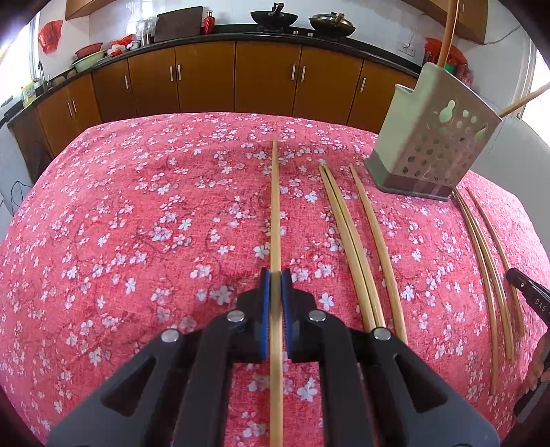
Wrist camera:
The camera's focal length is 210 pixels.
Prompt: Tell which is farther away: the spot at pixel x=251, y=66 or the spot at pixel x=222, y=118.
Response: the spot at pixel x=251, y=66

Prompt: How far are the spot at pixel x=217, y=243 and the spot at pixel x=222, y=118 from each other?
Response: 20.3 cm

Prompt: I'd like to know which is nearer the camera: the spot at pixel x=374, y=177 or the spot at pixel x=217, y=243.
Response: the spot at pixel x=217, y=243

Prompt: How far away does the spot at pixel x=230, y=232 sit from the point where this was shot?
Response: 14.5 cm

Prompt: The spot at pixel x=148, y=197 — depth?
Response: 15.7 cm

Prompt: Depth of the spot at pixel x=394, y=308 from the viewer?
Response: 11.6 cm

Prompt: What's the length of the vector from the spot at pixel x=251, y=66 to the spot at pixel x=394, y=308?
Response: 131.4 cm

